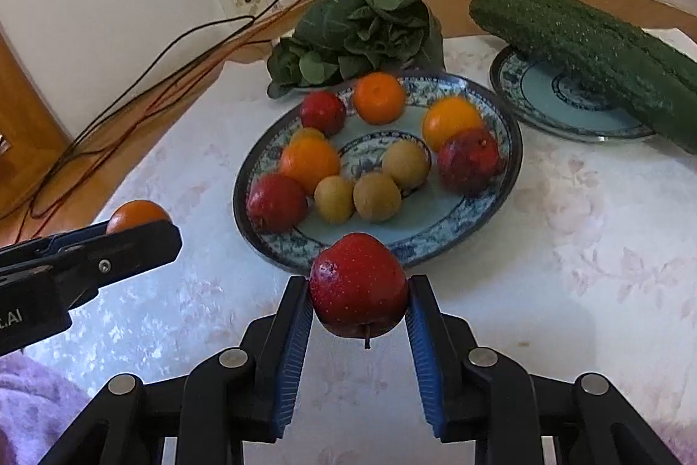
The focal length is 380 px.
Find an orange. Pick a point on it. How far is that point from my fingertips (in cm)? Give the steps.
Where the fingertips would meet: at (364, 293), depth: about 12.9 cm
Orange: at (378, 94), depth: about 24.1 cm
Forward = object depth - fingertip depth = 24.1 - 12.9 = 11.2 cm
Right of the fingertips: about 1.0 cm
Down from the fingertips: about -9.9 cm
Straight-line distance = sqrt(forward^2 + right^2 + down^2) = sqrt(11.2^2 + 1.0^2 + (-9.9)^2) = 15.0 cm
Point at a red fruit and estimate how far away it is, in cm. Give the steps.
Pixel: (358, 285)
Edges: (326, 249), (390, 330)
Size in the image = sqrt((390 - 326)^2 + (330 - 249)^2) = 103 px
Actual size: about 3.1 cm
Distance = focal length * actual size / size in the image = 380 * 3.1 / 103 = 11.4 cm
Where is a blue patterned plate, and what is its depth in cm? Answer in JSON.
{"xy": [544, 97], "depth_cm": 23.4}
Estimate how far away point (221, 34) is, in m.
0.55
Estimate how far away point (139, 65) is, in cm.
50.0
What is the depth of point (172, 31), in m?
0.50
